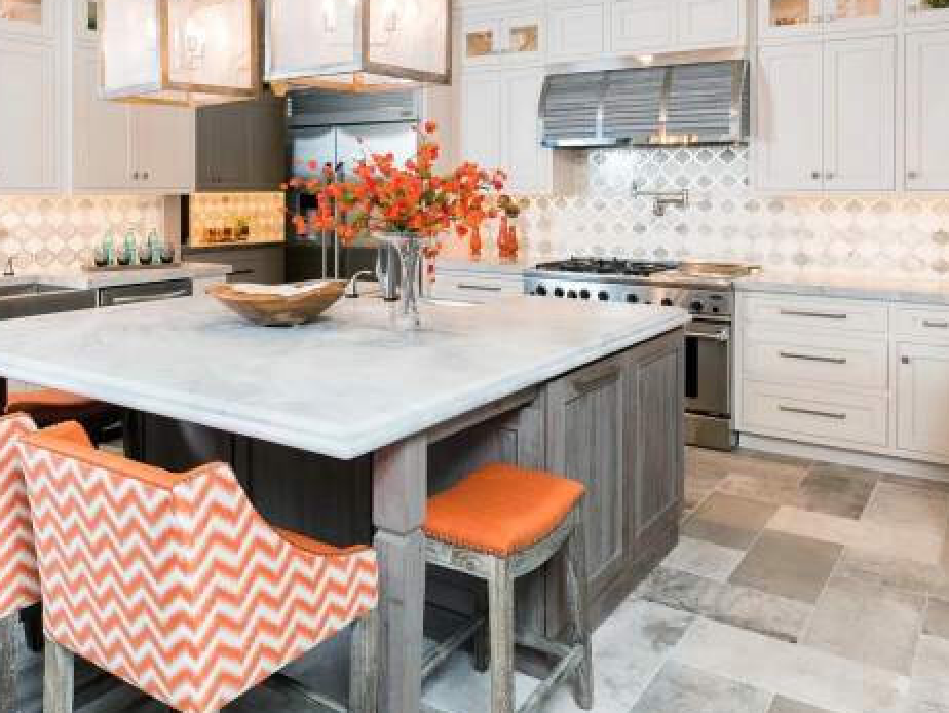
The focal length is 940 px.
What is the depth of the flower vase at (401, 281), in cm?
304.3
